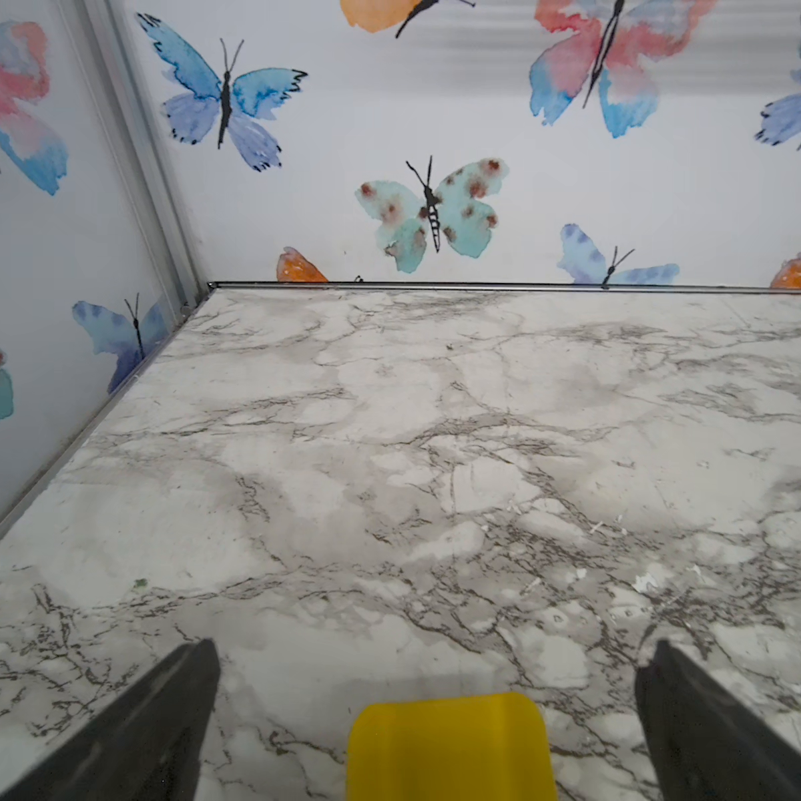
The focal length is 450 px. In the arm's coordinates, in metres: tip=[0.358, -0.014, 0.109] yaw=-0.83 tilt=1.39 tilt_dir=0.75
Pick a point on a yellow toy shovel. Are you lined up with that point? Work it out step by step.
Yellow toy shovel: at (449, 749)
Where the gripper would land, going straight down: (423, 793)
Gap right in the image ≈ 0.010 m
Gap up in the image ≈ 0.011 m
Image right, in the arm's axes = (cos(yaw), sin(yaw)) = (cos(-0.83), sin(-0.83)) = (0.675, -0.738)
Image up, in the arm's axes = (-sin(yaw), cos(yaw)) = (0.738, 0.675)
Move = gap right × image right + gap up × image up = 0.010 × (0.675, -0.738) + 0.011 × (0.738, 0.675) = (0.015, 0.000) m
New position = tip + move = (0.358, -0.014) + (0.015, 0.000) = (0.373, -0.014) m
Distance to move = √(0.015² + 0.000²) = 0.015 m
Lined up (within 0.02 m)? 0.015 < 0.02, so yes
